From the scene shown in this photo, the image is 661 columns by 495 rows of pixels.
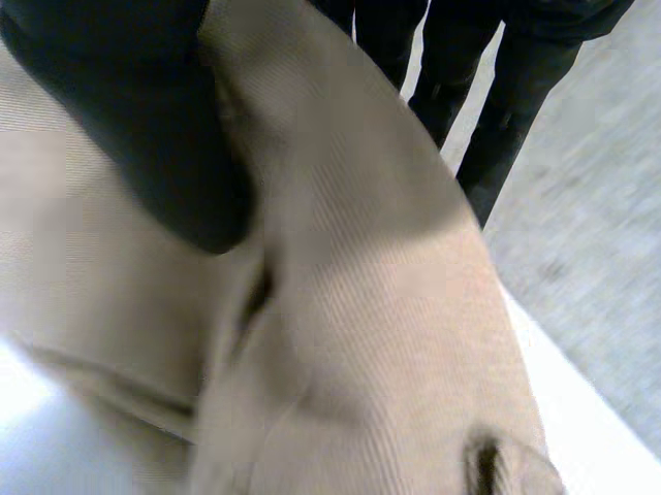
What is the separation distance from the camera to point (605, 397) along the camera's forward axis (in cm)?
53.9

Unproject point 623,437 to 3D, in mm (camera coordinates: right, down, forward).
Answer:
(365, 239, 496)

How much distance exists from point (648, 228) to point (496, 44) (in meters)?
0.318

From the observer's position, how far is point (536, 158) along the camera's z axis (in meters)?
0.561

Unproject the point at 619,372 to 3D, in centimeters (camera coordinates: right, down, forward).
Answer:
(38.3, 16.9, 52.8)

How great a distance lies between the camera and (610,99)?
507 millimetres

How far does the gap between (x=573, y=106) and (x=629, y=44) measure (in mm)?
86

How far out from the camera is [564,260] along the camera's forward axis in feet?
1.813

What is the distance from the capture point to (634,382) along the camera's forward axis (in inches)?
20.43

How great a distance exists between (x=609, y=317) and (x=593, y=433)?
0.523ft

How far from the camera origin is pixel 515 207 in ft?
1.911

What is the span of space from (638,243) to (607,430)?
23.1cm

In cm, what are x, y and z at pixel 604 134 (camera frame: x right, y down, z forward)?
(35.4, -14.0, 51.4)

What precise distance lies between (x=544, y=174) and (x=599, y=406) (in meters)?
0.311

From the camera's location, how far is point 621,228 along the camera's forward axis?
0.513m

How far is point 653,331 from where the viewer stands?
504 millimetres

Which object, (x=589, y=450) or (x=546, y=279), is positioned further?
(x=546, y=279)

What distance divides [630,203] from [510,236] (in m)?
0.147

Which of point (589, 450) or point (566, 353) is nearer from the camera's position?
point (589, 450)

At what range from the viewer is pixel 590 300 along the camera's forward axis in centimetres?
53.9
